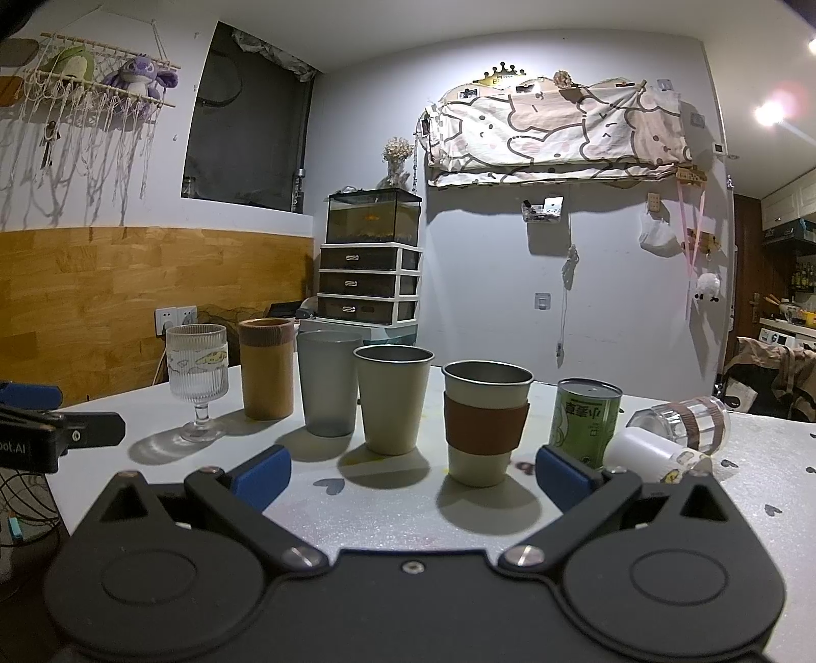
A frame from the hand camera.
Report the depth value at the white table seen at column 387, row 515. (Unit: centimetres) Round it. 28cm
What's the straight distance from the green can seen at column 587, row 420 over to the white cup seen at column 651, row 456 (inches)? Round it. 3in
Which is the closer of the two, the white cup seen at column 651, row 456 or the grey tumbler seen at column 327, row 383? the white cup
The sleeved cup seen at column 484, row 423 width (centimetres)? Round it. 7cm
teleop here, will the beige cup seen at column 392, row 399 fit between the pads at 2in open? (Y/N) N
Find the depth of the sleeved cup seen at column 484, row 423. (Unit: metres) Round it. 0.31m
